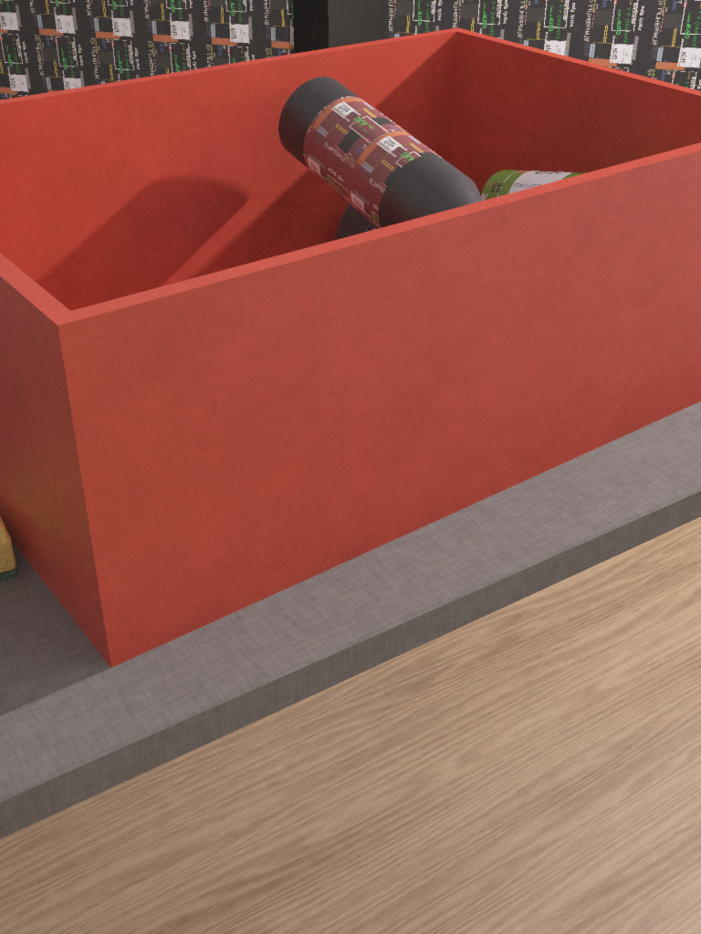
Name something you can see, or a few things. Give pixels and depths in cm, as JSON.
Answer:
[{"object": "bottle", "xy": [369, 156], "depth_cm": 88.3}]

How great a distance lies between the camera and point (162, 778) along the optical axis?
1.59 meters

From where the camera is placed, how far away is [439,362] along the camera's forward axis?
0.68m

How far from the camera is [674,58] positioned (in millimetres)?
3455

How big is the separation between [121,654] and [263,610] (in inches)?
3.63

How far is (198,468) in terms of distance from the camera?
604 millimetres

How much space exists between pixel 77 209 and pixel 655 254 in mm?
472

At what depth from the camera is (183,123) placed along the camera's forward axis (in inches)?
36.78

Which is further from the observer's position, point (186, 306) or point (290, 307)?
point (290, 307)

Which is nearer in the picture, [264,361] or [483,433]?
[264,361]

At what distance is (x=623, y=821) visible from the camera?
1.53m

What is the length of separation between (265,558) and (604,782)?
109.2 centimetres

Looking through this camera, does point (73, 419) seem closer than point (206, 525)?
Yes

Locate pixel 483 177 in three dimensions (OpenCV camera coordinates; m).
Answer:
(0.135, -0.295, 1.103)

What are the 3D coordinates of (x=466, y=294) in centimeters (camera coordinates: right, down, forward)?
(7.2, -10.7, 67.1)

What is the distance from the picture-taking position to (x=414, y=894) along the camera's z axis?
4.694 ft

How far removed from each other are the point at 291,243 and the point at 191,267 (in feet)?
0.37

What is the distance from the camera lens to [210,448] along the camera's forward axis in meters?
0.60
